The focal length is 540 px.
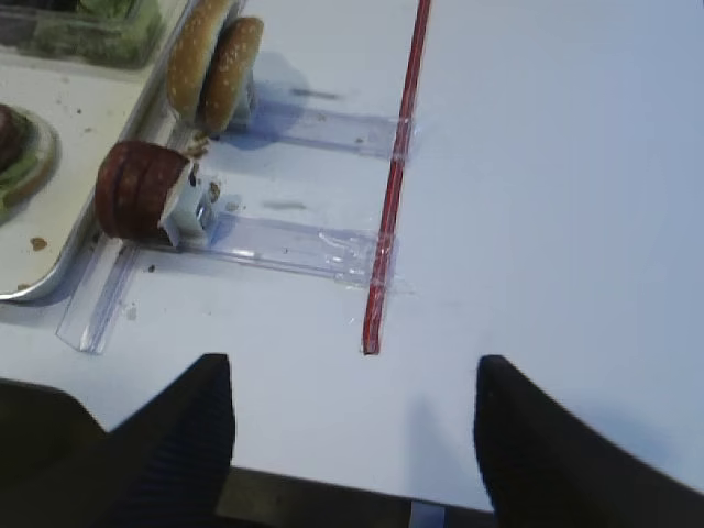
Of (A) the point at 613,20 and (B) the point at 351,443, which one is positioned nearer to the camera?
(B) the point at 351,443

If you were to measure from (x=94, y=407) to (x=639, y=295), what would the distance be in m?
0.347

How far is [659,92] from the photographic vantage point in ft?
1.483

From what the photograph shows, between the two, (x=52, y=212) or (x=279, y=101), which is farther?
(x=279, y=101)

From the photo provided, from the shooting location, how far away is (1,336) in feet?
1.079

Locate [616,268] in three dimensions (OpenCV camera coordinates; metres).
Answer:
(0.178, 0.015, 0.368)

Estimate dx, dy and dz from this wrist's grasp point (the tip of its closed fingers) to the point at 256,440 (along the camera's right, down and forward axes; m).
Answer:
(-0.055, 0.076, 0.186)

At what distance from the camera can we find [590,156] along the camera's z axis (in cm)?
41.5

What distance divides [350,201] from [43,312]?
0.210 metres

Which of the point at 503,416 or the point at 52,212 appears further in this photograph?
the point at 52,212

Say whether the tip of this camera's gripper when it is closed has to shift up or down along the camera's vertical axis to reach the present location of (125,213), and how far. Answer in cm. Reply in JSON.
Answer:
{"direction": "up", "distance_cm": 5.3}

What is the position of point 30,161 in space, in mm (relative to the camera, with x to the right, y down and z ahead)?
(-220, -58, 367)

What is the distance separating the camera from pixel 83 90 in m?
0.424

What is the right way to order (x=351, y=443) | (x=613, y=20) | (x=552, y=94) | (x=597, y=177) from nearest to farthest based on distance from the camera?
1. (x=351, y=443)
2. (x=597, y=177)
3. (x=552, y=94)
4. (x=613, y=20)

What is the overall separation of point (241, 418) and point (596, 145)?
0.329 metres

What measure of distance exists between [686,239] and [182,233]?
347 mm

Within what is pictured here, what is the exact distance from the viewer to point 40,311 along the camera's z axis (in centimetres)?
33.8

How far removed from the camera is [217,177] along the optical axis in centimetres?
39.3

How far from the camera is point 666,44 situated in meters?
0.483

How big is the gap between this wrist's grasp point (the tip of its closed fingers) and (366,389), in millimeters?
209

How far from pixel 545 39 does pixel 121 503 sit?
0.506 meters

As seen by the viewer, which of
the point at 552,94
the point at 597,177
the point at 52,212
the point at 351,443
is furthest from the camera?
the point at 552,94

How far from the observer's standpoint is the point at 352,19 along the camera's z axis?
0.483 m

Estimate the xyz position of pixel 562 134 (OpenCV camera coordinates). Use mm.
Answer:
(164, -89, 426)

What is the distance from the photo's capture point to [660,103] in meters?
0.446

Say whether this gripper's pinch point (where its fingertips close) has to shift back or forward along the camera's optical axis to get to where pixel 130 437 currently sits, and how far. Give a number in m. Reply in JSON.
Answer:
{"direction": "back", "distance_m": 0.036}

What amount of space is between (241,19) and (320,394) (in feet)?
0.809
